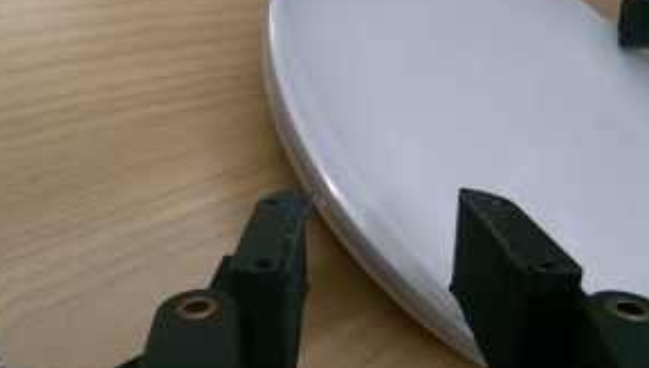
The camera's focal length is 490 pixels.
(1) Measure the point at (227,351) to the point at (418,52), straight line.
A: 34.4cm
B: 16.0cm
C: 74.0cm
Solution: B
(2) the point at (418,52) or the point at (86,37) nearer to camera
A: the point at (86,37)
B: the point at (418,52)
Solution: A
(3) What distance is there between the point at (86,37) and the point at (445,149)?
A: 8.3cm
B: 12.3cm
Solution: B
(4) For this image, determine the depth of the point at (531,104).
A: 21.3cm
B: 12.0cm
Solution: A
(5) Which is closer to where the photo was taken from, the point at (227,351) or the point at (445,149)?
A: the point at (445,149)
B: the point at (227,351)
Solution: B
